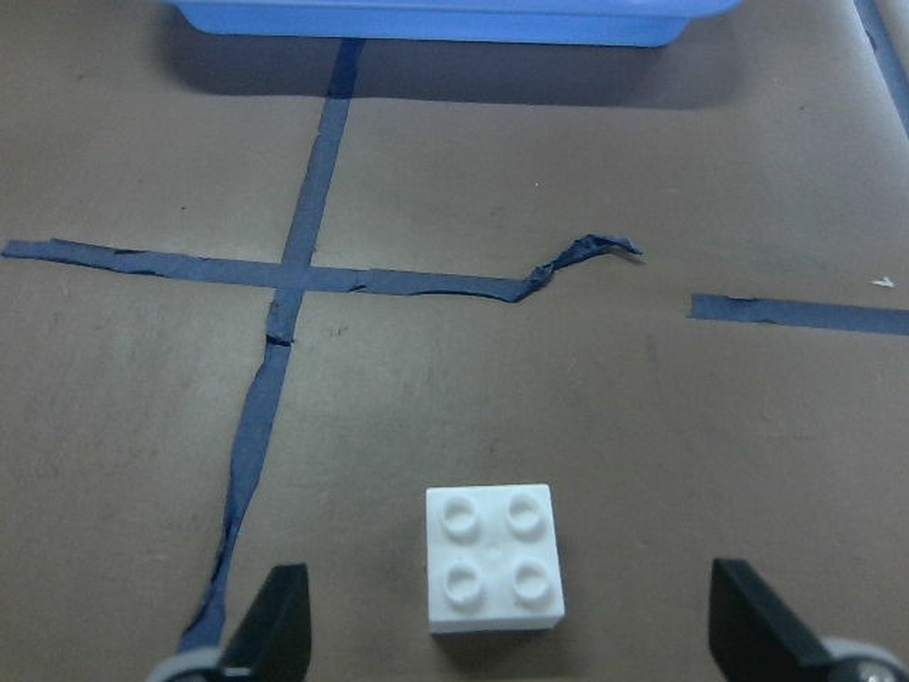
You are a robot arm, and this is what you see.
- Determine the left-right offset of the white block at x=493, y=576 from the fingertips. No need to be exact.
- Left by 4 mm.
